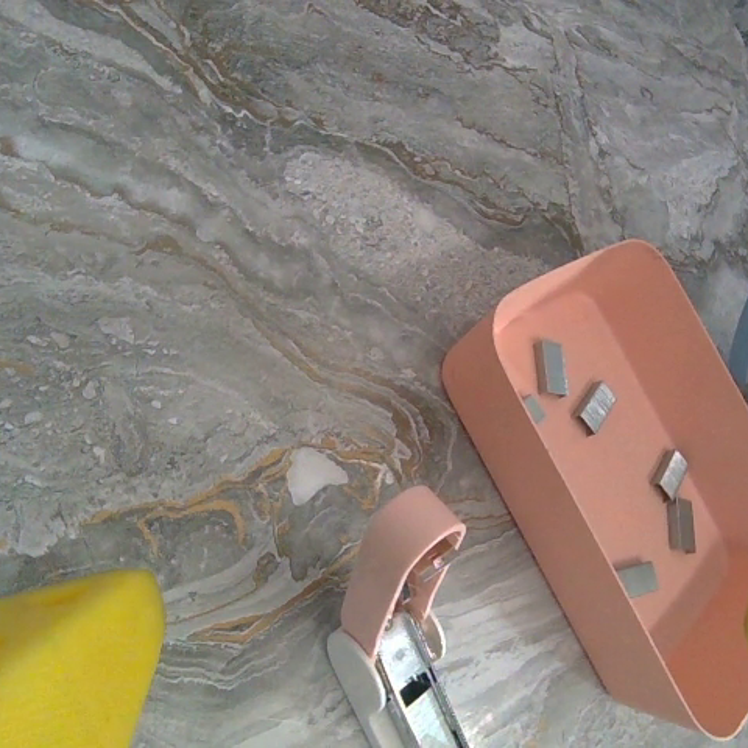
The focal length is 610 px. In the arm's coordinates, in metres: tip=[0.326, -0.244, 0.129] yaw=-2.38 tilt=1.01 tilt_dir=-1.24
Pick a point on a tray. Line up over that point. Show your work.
Tray: pixel (563, 530)
Going straight down, the gripper lands at: (243, 627)
Error right in the picture ≈ 0.102 m
Error up in the picture ≈ 0.035 m
Picture right, in the arm's axes = (cos(yaw), sin(yaw)) = (cos(-2.38), sin(-2.38)) = (-0.724, -0.690)
Picture up, in the arm's axes = (-sin(yaw), cos(yaw)) = (0.690, -0.724)
Move = error right × picture right + error up × picture up = 0.102 × (-0.724, -0.690) + 0.035 × (0.690, -0.724) = (-0.050, -0.096) m
Target = tip + move = (0.326, -0.244) + (-0.050, -0.096) = (0.276, -0.340) m
Length of the move = √((-0.050)² + (-0.096)²) = 0.108 m
Lined up before moving (within 0.02 m)? 0.108 ≥ 0.02, so no
